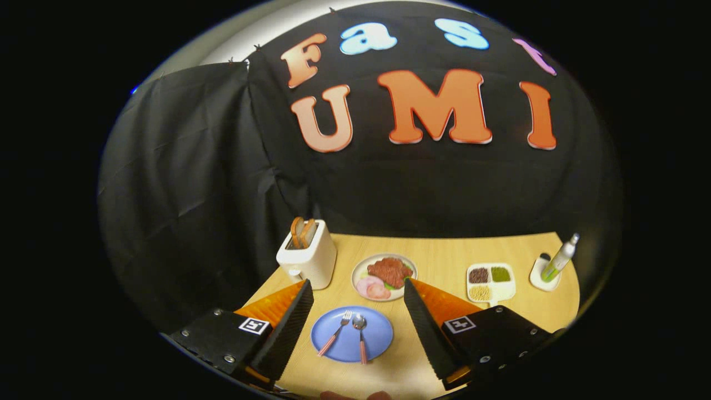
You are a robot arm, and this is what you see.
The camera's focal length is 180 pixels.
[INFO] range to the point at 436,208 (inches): 26.9
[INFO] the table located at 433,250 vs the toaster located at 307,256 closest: toaster
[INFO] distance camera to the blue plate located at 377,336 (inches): 12.3
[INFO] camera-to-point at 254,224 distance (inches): 32.6
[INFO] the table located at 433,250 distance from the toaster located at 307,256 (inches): 16.7
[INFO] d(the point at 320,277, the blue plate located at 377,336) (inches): 9.5
